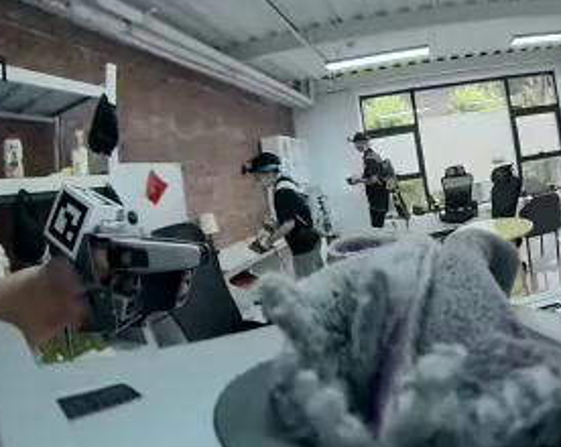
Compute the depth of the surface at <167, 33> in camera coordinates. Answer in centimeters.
about 236.7 cm

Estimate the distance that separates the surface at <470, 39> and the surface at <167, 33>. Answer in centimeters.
about 381.0 cm

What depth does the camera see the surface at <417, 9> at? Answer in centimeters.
about 253.9 cm

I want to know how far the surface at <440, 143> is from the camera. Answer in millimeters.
about 4477 mm

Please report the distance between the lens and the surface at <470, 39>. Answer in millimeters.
about 3242 mm

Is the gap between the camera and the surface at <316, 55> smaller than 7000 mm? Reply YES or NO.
YES

